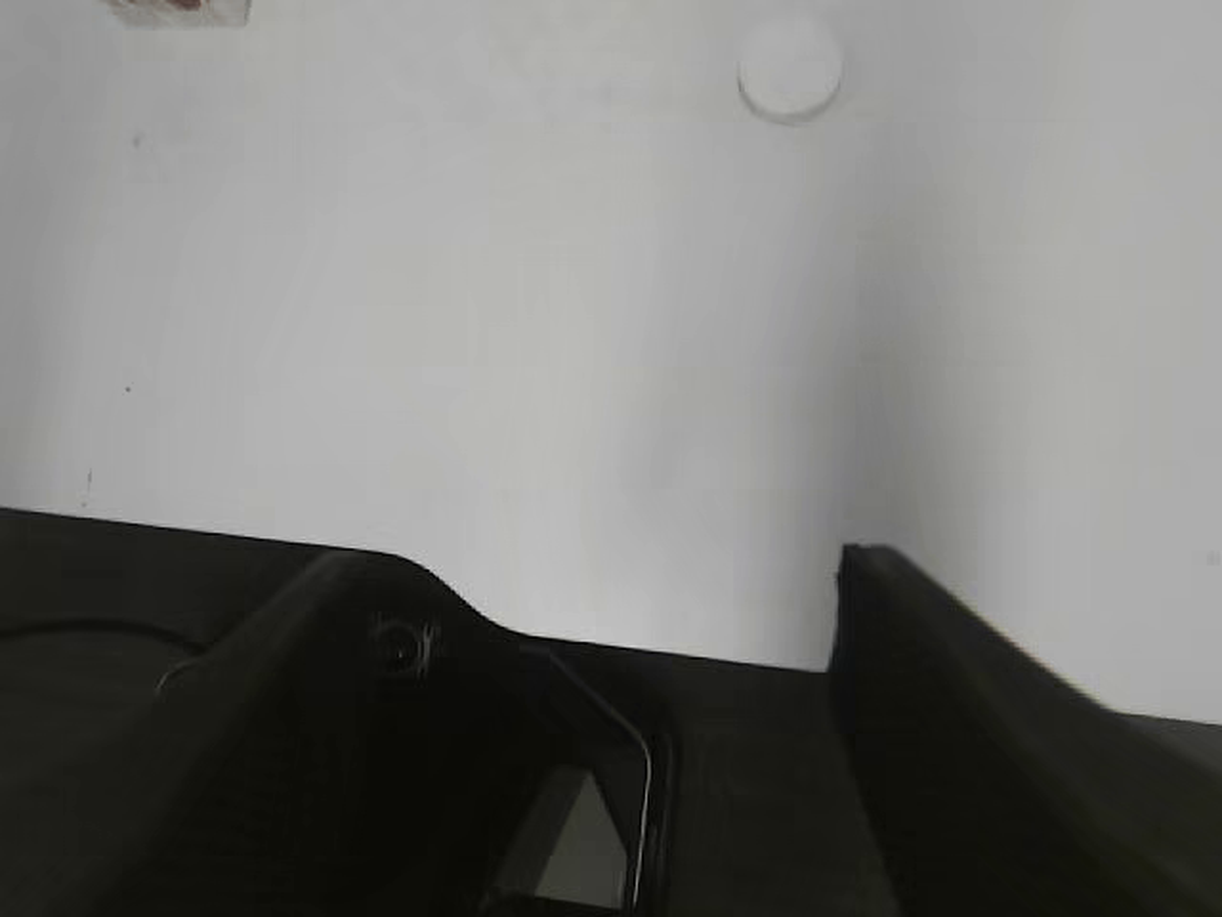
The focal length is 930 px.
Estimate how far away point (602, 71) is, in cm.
37.8
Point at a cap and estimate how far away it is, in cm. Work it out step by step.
Pixel: (791, 69)
Opposite edges: (737, 68), (842, 68)
Apparent size = 842 - 737 = 105 px
Actual size: about 4.0 cm
Depth = focal length * actual size / apparent size = 930 * 4.0 / 105 = 35.4 cm
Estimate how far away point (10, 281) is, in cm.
39.9
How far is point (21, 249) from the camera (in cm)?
40.0
